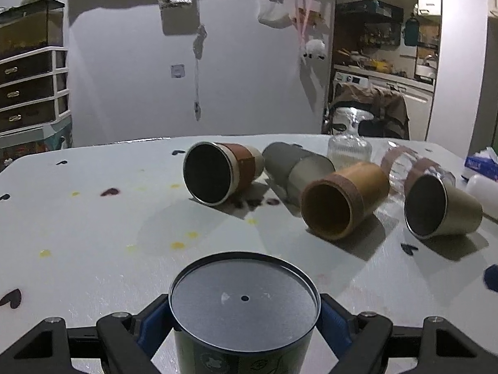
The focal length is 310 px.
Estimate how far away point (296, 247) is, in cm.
33.0
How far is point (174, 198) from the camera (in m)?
0.41
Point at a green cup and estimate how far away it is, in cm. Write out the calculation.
Position in the image: (243, 310)
Opposite edges: (173, 318), (318, 318)
Size in pixels = 318 − 173 = 145 px
Actual size ≈ 6.0 cm
Depth = focal length × actual size / size in pixels = 310 × 6.0 / 145 = 12.8 cm
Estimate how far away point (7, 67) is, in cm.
72.8
